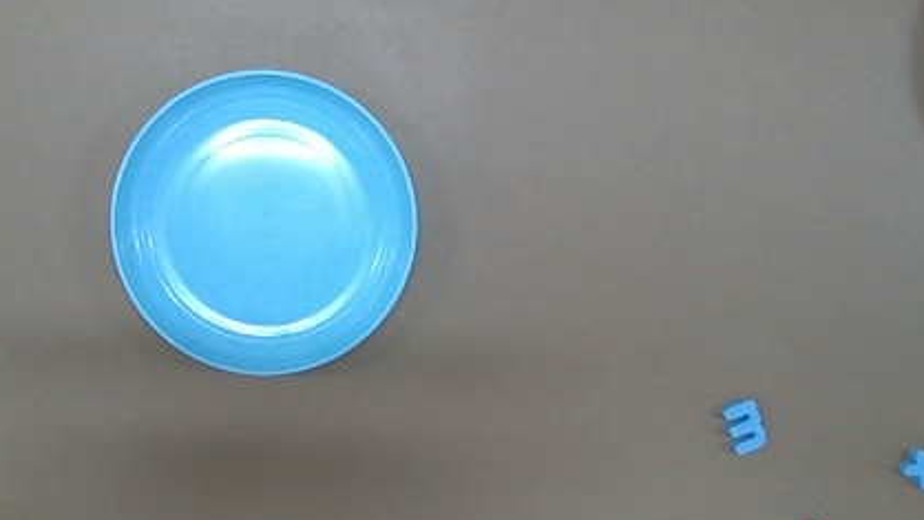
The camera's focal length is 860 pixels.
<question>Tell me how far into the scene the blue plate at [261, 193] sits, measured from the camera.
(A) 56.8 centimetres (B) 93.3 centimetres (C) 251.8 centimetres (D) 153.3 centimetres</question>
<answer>A</answer>
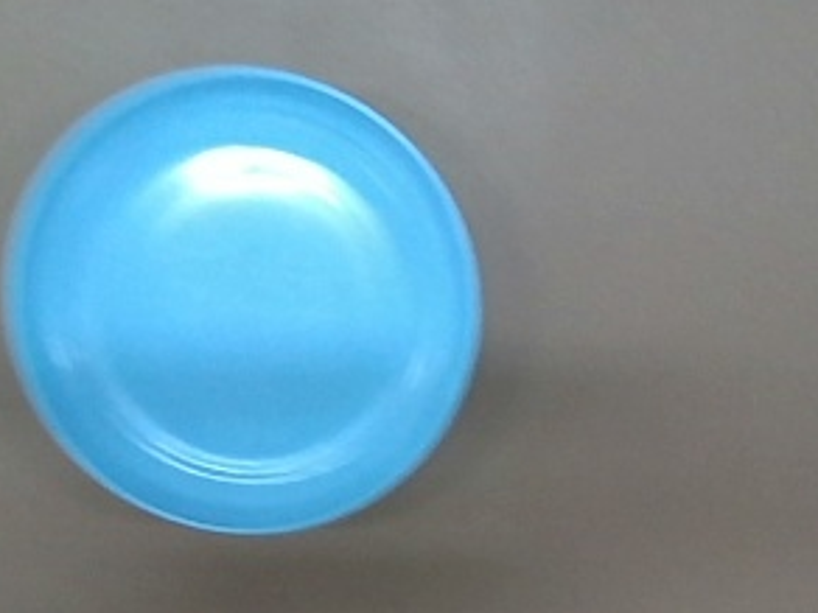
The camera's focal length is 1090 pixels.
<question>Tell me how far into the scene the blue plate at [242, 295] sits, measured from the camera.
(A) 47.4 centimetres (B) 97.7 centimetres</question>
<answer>A</answer>
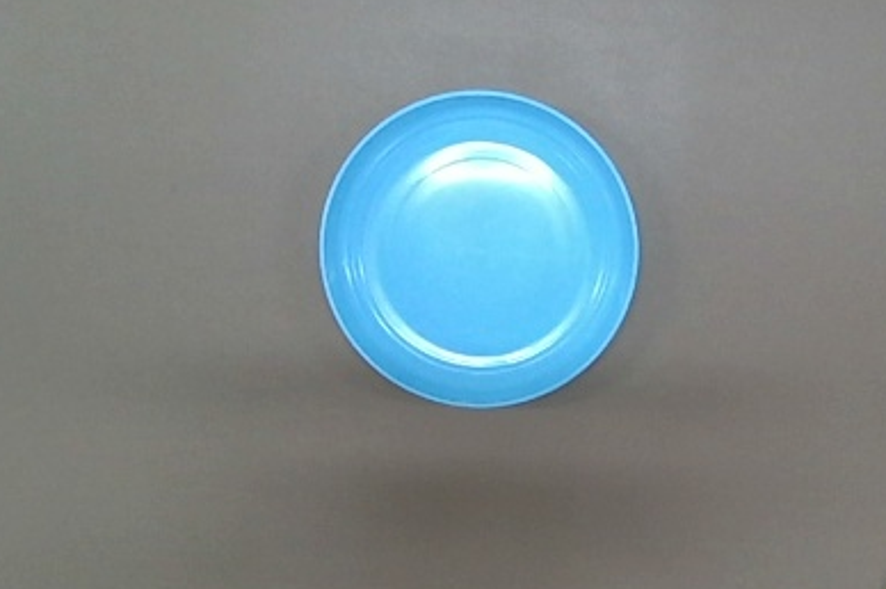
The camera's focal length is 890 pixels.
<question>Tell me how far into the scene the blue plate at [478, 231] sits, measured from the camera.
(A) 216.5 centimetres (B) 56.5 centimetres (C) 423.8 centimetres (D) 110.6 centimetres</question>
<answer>B</answer>
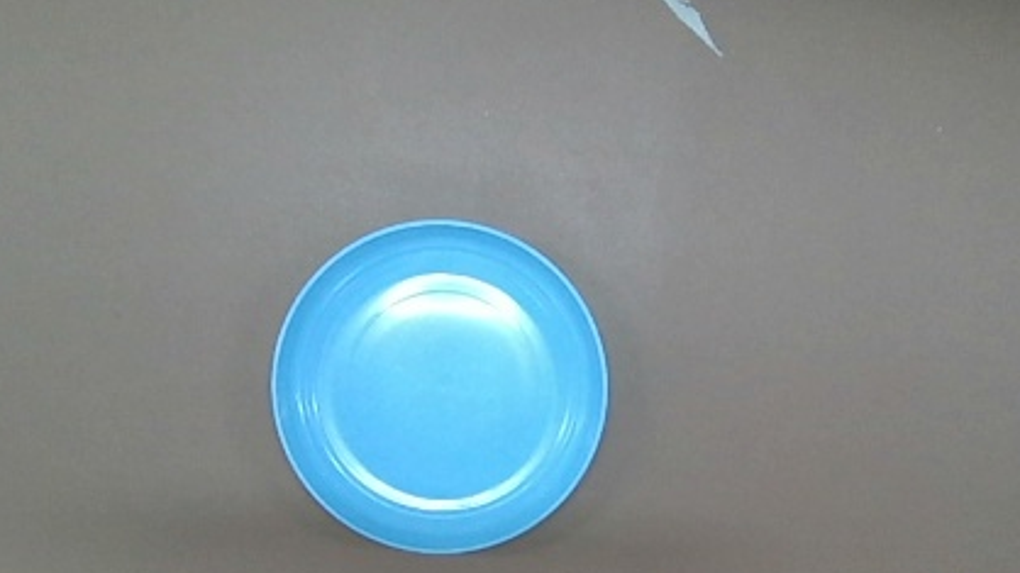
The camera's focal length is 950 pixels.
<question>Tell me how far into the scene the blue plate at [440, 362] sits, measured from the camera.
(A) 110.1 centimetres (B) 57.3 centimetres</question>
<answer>B</answer>
